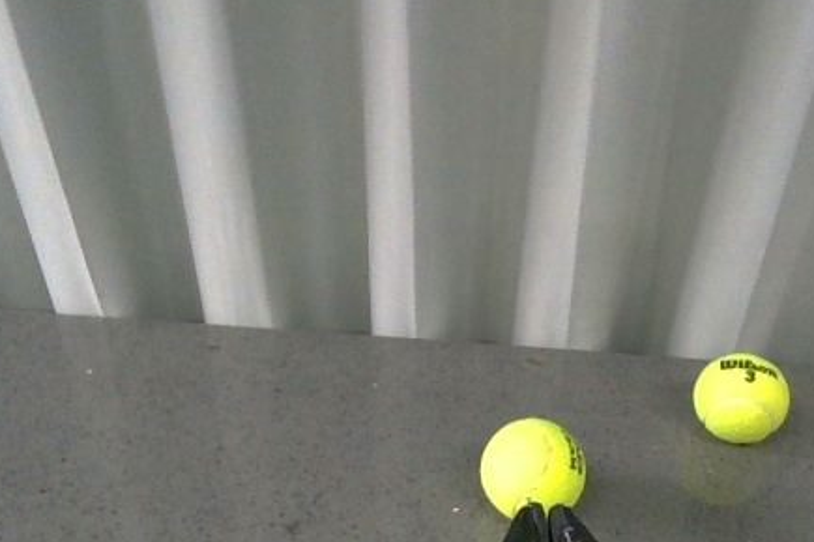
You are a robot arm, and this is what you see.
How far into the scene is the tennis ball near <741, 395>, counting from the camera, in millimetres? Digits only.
545

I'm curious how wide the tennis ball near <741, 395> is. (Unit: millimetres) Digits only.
67

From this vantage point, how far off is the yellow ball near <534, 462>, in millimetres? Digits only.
453

